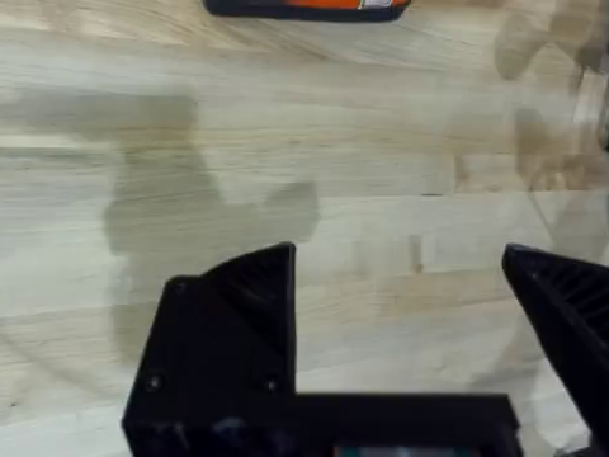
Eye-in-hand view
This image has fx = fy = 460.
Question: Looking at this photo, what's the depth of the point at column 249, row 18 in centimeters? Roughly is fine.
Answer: Somewhere near 43 cm.

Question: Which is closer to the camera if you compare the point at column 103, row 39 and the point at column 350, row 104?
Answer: The point at column 103, row 39 is closer.

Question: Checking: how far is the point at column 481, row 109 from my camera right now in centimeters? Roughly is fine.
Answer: That's 55 cm.

